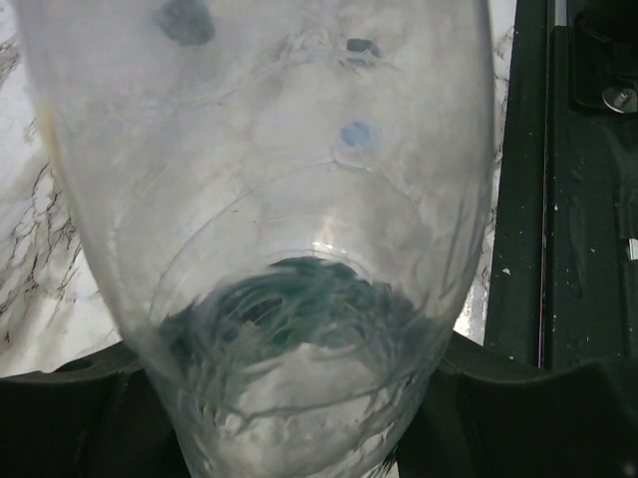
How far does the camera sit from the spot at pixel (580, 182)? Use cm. Looks like 28.2 cm.
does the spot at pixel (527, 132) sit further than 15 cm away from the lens yes
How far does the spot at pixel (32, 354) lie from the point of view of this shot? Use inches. Somewhere near 9.4 in.
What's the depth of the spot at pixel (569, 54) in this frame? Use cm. Around 33.9 cm.
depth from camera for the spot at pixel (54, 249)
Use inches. That's 10.8 in.
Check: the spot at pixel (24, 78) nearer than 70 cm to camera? yes
